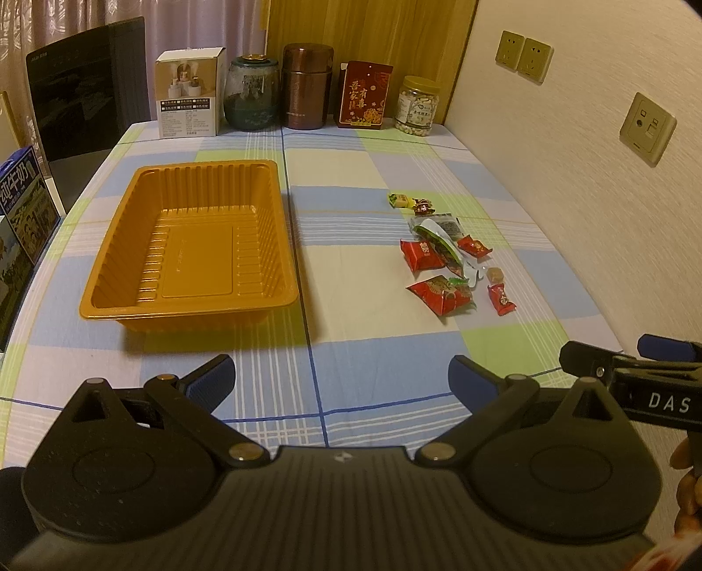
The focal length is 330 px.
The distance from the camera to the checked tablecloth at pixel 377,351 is 13.1 inches.
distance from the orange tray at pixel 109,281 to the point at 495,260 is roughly 20.2 inches
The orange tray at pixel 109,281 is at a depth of 11.1 inches.
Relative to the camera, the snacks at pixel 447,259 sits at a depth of 16.8 inches.
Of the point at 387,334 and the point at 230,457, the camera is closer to the point at 230,457.
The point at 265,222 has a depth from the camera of 15.9 inches.
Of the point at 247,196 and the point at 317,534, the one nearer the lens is the point at 317,534.
